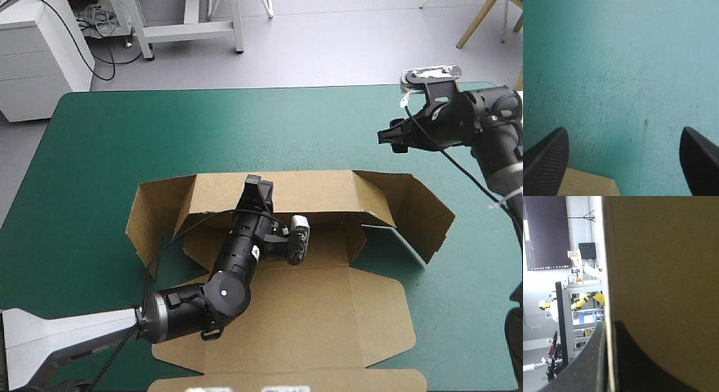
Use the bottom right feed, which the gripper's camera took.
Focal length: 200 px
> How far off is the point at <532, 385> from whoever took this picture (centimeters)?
409.7 cm
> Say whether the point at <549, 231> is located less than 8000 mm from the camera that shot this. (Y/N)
Y
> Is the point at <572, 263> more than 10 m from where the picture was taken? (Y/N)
N
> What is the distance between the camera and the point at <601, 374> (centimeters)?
6.9 cm
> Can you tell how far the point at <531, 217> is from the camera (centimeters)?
519.8 cm
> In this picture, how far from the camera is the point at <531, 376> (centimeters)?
430.5 cm
